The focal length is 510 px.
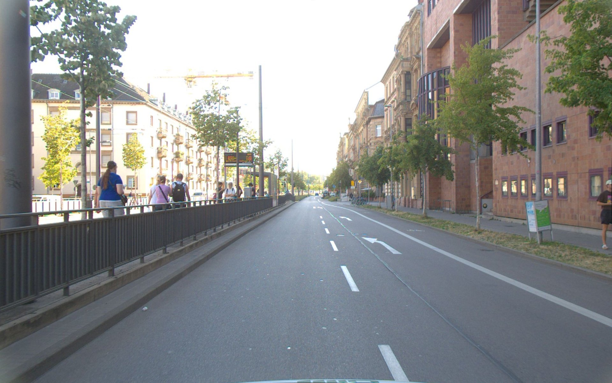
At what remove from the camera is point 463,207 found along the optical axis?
34.8m

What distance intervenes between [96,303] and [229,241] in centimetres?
833

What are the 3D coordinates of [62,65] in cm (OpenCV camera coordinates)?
(-406, -191, 841)

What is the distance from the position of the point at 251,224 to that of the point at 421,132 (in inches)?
501

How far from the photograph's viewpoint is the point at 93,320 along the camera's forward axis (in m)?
5.70

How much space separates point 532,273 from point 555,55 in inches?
188

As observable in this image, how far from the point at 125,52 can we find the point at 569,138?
16581 millimetres

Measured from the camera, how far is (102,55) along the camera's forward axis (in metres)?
8.30

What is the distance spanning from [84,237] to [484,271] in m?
7.82

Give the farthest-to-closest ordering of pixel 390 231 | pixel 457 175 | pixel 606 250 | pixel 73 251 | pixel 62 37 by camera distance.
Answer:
1. pixel 457 175
2. pixel 390 231
3. pixel 606 250
4. pixel 62 37
5. pixel 73 251

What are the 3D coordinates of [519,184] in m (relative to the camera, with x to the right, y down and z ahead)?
(9.65, -0.18, 23.80)

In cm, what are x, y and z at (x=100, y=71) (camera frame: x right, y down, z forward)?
(-345, -181, 841)

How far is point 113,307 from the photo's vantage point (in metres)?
6.38

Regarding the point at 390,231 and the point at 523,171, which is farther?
the point at 523,171

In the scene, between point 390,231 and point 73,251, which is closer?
point 73,251

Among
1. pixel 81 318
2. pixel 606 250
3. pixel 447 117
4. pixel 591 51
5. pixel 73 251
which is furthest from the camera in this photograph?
pixel 447 117

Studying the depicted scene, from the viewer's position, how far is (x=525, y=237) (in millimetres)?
16985

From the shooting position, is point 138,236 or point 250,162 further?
point 250,162

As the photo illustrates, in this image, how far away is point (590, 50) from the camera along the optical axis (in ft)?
34.2

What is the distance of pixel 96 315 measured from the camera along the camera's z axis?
595cm

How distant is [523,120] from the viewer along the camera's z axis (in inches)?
918

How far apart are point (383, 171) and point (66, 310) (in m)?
45.0

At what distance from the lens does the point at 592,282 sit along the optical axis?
31.3ft
